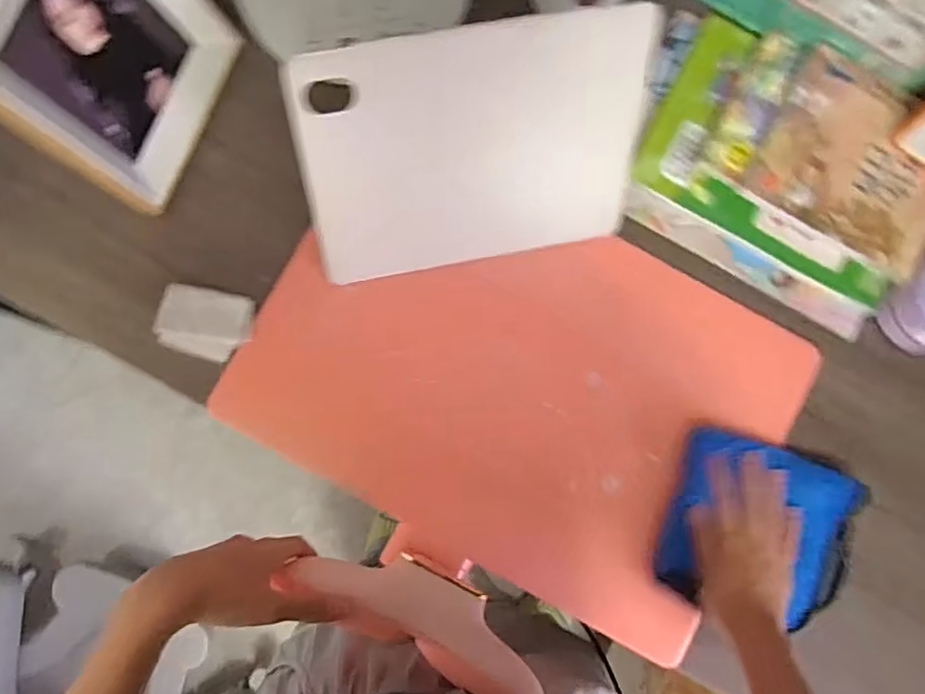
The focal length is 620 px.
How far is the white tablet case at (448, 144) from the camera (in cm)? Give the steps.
Edges: (284, 103), (661, 35)
Physical size ≈ 30.1 cm
Apparent size = √((661 - 284)² + (103 - 35)²) = 383 px
Distance = focal length × physical size / apparent size = 620 × 30.1 / 383 = 48.7 cm
